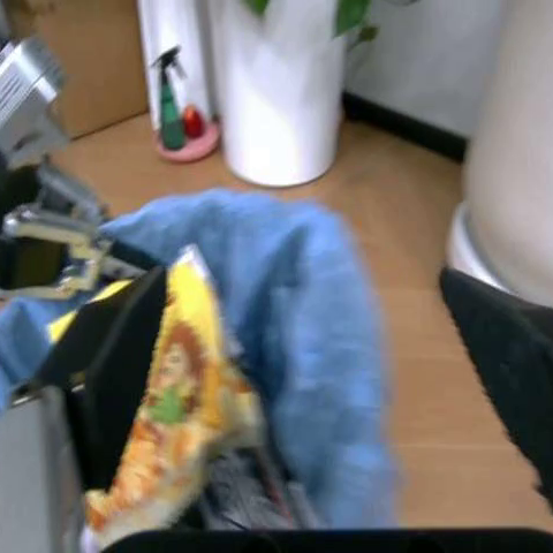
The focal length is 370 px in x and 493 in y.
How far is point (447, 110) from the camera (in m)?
1.122
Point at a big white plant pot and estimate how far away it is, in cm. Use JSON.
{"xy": [278, 62], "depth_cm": 89.7}
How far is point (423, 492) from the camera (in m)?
0.538
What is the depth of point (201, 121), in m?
1.234
